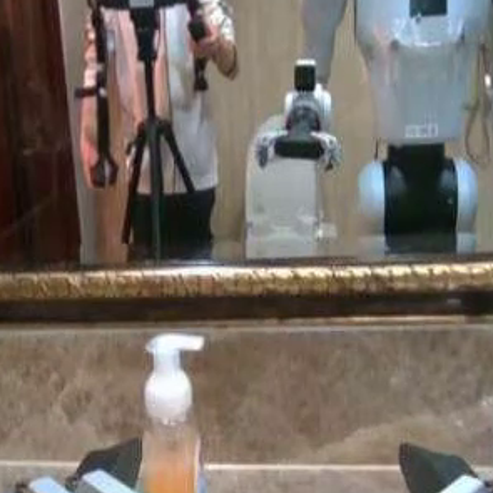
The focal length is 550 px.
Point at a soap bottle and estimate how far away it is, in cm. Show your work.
Pixel: (167, 462)
Edges: (148, 424), (195, 424)
Size in the image = 195 - 148 = 47 px
True size ≈ 4.1 cm
Distance = focal length * true size / size in the image = 550 * 4.1 / 47 = 48.0 cm
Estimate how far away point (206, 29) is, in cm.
157.7
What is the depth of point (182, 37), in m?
1.638
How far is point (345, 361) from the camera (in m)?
0.561
